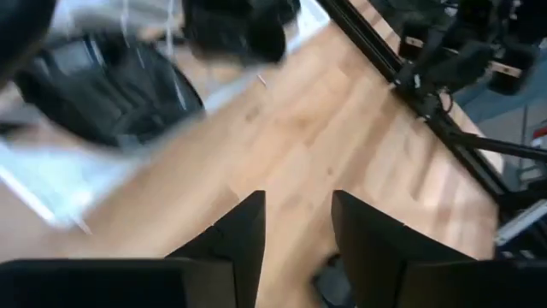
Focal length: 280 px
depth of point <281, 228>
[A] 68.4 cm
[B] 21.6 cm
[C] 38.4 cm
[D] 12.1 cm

C

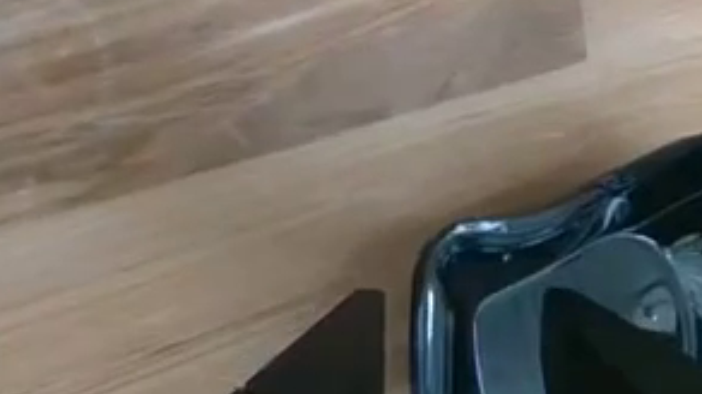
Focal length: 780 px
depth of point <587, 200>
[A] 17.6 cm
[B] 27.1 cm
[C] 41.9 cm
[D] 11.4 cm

D

